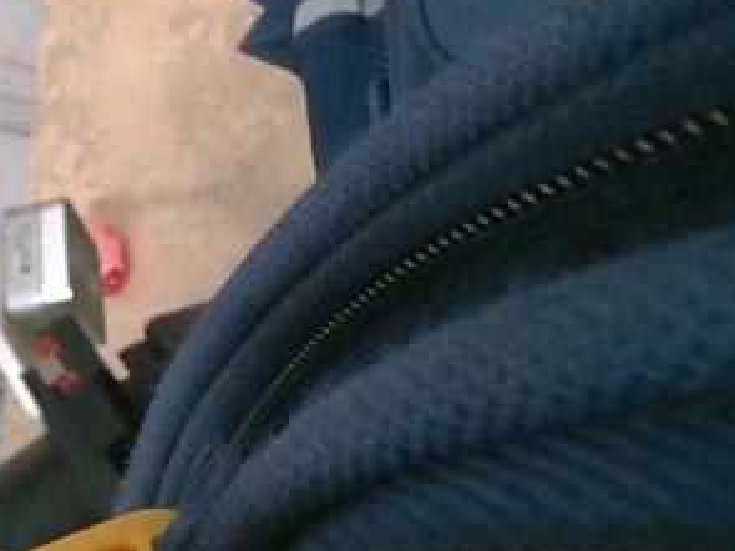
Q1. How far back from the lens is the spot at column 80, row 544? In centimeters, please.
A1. 8.1 cm

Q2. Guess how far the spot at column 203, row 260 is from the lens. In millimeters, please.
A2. 437 mm

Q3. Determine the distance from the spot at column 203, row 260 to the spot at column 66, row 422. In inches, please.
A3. 7.2 in

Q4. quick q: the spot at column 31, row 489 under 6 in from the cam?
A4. nope

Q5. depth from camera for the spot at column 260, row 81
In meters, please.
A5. 0.418 m

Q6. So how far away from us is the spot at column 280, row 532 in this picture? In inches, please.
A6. 2.4 in

